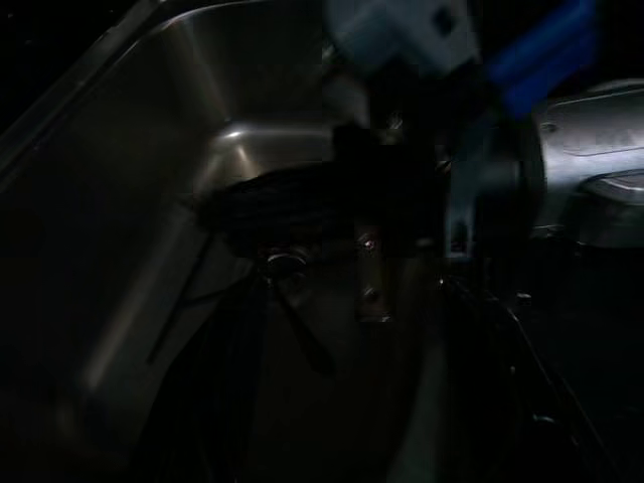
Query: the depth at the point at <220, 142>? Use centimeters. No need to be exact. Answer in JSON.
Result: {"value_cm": 59}
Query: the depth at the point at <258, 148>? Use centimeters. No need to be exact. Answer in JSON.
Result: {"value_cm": 59}
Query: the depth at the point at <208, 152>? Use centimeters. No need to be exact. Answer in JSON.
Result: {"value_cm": 58}
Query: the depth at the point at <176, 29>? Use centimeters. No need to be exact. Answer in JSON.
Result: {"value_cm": 49}
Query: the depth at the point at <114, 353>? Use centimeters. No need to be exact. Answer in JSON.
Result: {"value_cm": 43}
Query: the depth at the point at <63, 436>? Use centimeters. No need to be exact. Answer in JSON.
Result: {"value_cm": 36}
